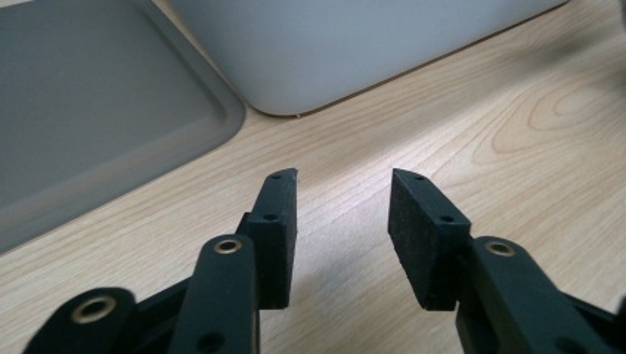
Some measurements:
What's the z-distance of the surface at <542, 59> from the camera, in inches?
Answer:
Roughly 8.2 inches.
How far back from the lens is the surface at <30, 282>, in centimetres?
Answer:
Roughly 12.2 centimetres.
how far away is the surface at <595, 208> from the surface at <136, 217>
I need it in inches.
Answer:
Roughly 7.9 inches.
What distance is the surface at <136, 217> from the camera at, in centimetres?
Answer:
Roughly 13.9 centimetres.
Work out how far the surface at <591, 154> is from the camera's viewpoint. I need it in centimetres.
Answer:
Roughly 15.8 centimetres.
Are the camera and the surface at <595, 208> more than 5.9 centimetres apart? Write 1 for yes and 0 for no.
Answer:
1
